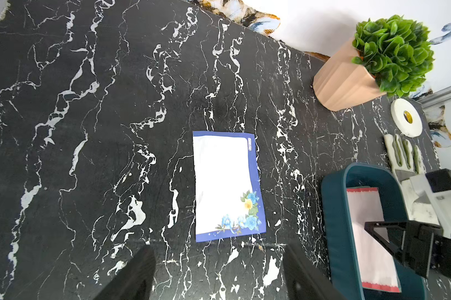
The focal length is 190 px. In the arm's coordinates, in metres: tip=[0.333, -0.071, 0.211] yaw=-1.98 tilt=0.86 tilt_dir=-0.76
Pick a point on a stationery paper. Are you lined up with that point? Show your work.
Stationery paper: at (230, 210)
Spot straight below the gripper: (170, 230)
Error right in the image ≈ 0.091 m
Error up in the image ≈ 0.026 m
Image right, in the arm's axes = (cos(yaw), sin(yaw)) = (cos(-1.98), sin(-1.98)) = (-0.398, -0.917)
Image up, in the arm's axes = (-sin(yaw), cos(yaw)) = (0.917, -0.398)
Move = error right × image right + error up × image up = 0.091 × (-0.398, -0.917) + 0.026 × (0.917, -0.398) = (-0.012, -0.094) m
New position = tip + move = (0.333, -0.071) + (-0.012, -0.094) = (0.321, -0.165) m
Length of the move = √((-0.012)² + (-0.094)²) = 0.095 m
Lined up (within 0.02 m)? 0.095 ≥ 0.02, so no
